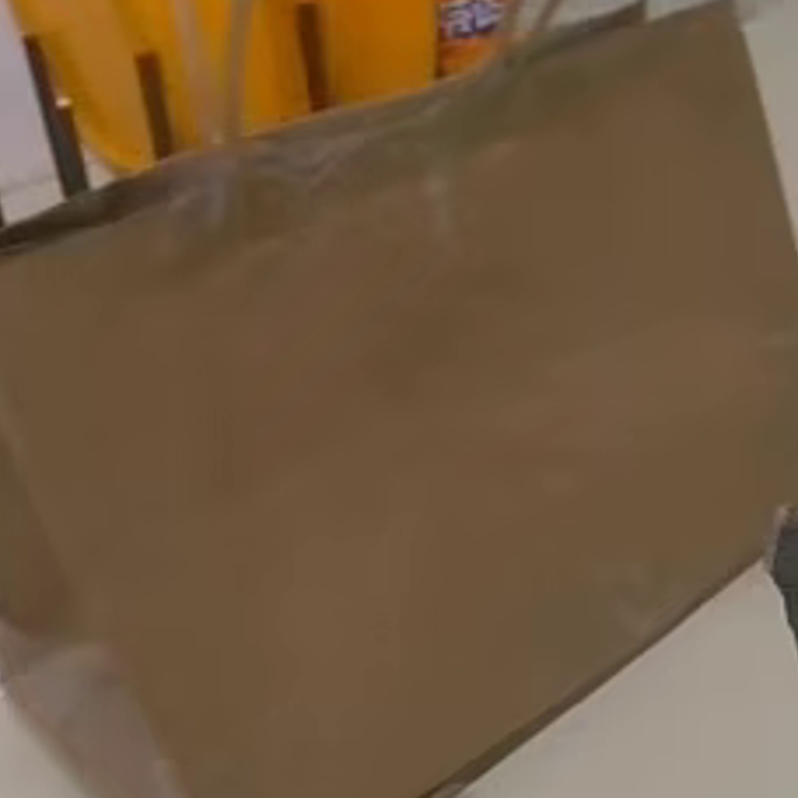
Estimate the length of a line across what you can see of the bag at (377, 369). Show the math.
True size ≈ 12.5 cm
Edge pixels: (292, 126), (508, 744)
Size in the image = sqrt((508 - 292)^2 + (744 - 126)^2) = 655 px
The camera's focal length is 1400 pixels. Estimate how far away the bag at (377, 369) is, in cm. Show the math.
Depth = focal length * true size / size in the image = 1400 * 12.5 / 655 = 26.7 cm
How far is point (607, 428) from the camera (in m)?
0.288
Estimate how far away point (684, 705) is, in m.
0.271
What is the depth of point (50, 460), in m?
0.227
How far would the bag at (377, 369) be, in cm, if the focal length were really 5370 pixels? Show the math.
Depth = focal length * true size / size in the image = 5370 * 12.5 / 655 = 102.5 cm
